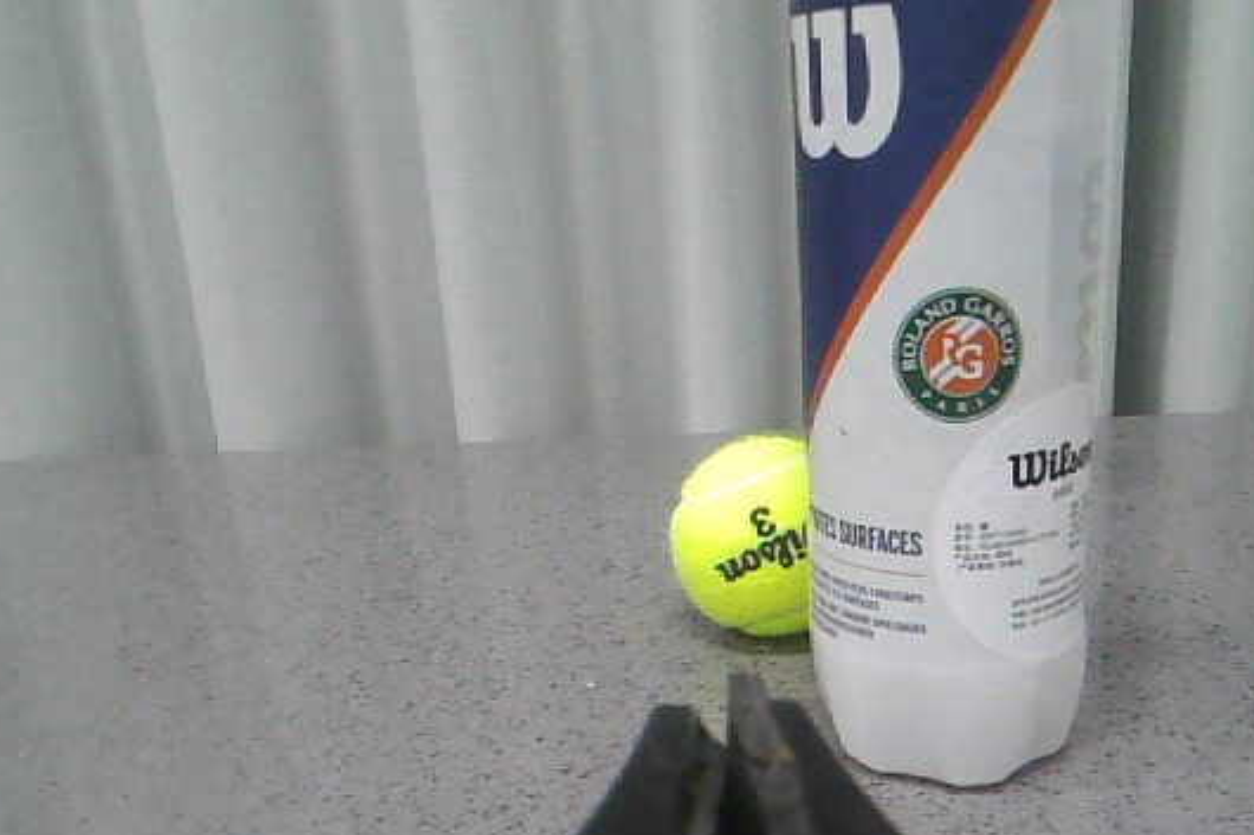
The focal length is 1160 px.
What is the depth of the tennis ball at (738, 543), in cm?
38.7
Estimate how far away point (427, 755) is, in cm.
33.7
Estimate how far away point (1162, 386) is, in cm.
66.3
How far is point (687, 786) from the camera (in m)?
0.100
